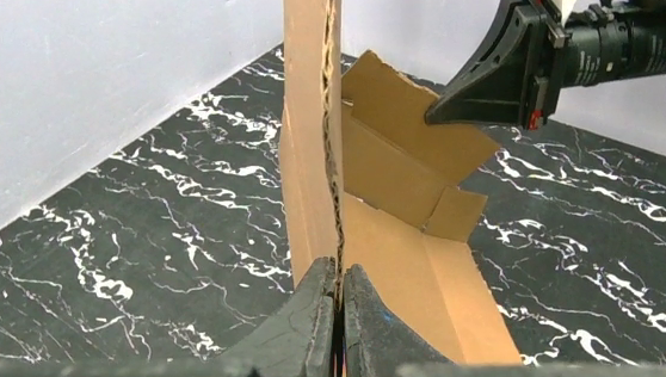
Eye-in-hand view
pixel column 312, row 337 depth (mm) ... 89
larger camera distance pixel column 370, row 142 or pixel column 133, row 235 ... pixel column 133, row 235
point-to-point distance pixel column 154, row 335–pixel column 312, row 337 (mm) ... 448
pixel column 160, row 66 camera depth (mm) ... 726
